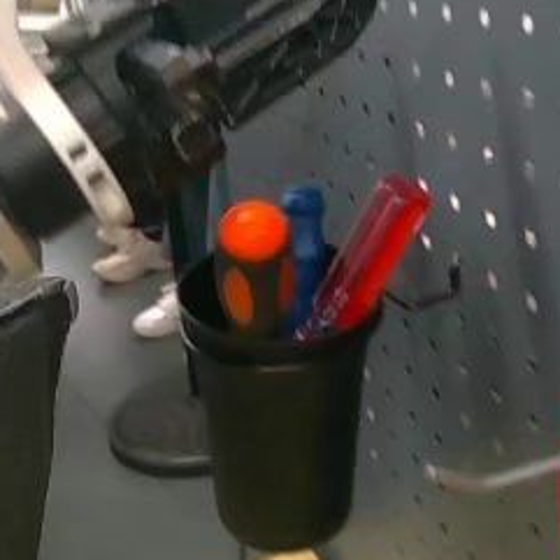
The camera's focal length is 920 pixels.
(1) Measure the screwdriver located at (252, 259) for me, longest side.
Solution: Roughly 5.1 centimetres.
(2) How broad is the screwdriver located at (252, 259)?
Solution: Best guess: 2.8 centimetres.
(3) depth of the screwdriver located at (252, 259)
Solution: Approximately 32.4 centimetres.
